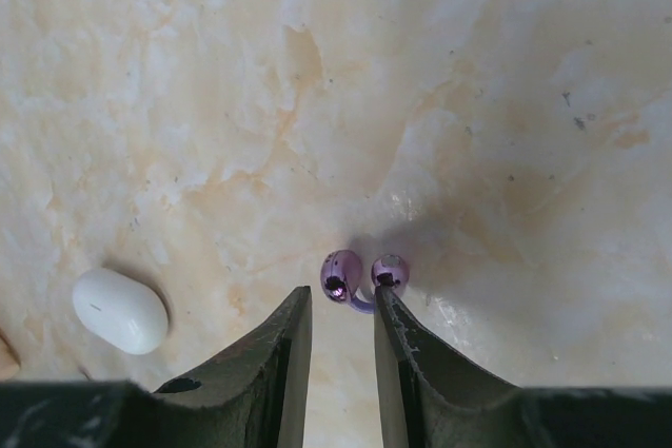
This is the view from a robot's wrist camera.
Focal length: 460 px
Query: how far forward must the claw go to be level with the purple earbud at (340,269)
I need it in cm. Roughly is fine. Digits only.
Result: 1
